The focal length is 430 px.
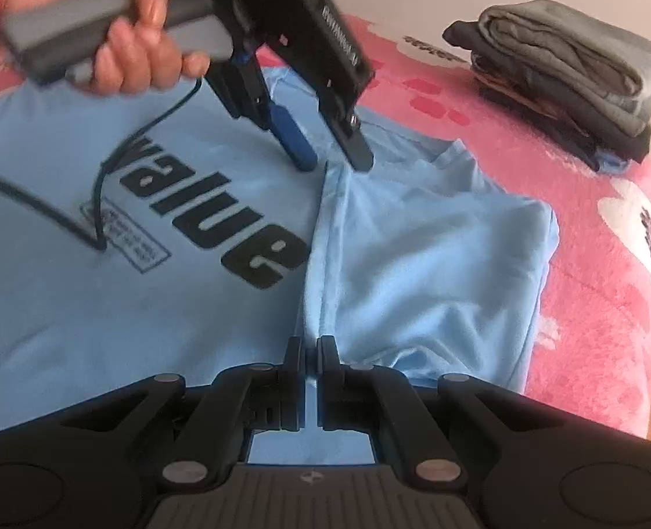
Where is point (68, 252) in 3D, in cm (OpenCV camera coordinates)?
(-14.4, -0.5, 21.4)

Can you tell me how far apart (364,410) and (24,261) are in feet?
0.695

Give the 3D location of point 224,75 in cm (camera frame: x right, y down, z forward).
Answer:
(-6.5, -12.2, 25.9)

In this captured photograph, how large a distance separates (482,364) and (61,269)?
0.724ft

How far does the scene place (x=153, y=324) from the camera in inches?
7.66

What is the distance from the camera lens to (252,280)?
22.5cm

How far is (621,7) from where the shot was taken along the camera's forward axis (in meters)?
0.930

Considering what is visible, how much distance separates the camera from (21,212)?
0.746 feet

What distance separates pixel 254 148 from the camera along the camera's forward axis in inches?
12.62

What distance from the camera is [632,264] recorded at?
0.325 metres

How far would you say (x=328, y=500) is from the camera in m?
0.053

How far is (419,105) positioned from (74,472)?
1.586 feet

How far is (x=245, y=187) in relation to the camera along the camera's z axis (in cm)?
28.2

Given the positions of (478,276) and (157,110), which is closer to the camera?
(478,276)

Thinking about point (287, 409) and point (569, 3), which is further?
point (569, 3)

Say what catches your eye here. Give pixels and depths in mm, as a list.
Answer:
- pink flowered blanket (600,216): 367 mm

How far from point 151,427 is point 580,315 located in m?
0.280
